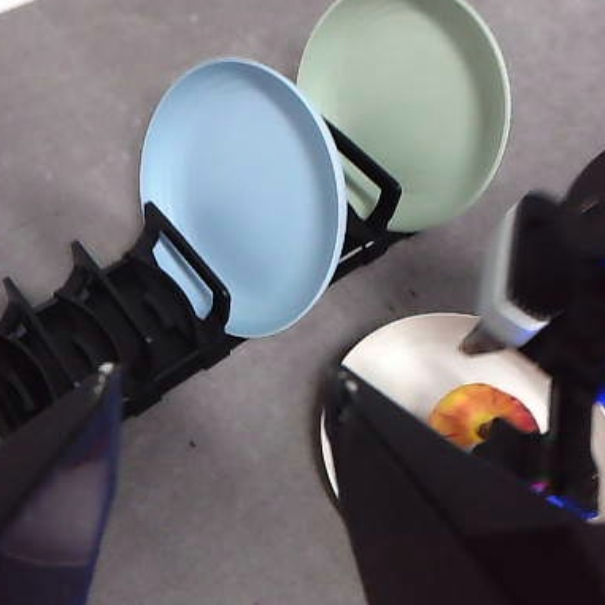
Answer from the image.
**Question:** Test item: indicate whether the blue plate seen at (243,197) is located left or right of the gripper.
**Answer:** right

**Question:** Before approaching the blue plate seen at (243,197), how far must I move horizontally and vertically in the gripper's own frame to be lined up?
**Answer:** right by 1.5 cm and down by 8.6 cm

